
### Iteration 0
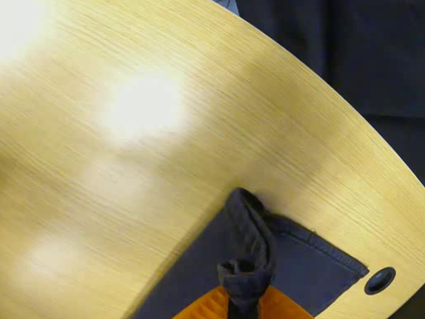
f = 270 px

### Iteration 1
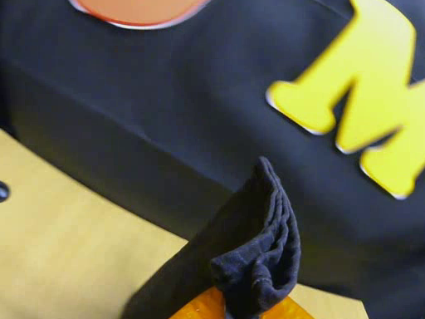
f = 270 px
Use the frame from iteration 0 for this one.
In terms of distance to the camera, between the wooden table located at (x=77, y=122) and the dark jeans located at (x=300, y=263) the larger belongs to the dark jeans.
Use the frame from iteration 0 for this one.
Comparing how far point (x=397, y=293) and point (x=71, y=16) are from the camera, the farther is point (x=397, y=293).
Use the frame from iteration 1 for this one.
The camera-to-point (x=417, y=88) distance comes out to 336 millimetres.
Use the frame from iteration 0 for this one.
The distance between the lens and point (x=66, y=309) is 249 millimetres.
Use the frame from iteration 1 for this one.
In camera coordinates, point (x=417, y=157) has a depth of 394 millimetres.
